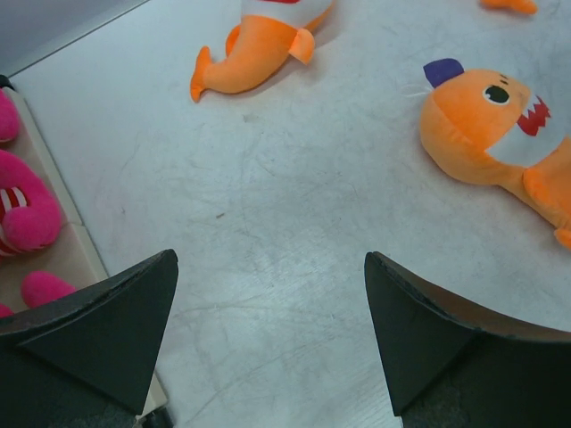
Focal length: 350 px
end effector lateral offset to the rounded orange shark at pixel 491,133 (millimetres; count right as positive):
184
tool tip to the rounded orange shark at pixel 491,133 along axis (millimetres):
171
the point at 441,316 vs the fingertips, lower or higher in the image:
lower
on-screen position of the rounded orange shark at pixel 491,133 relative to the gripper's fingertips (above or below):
above
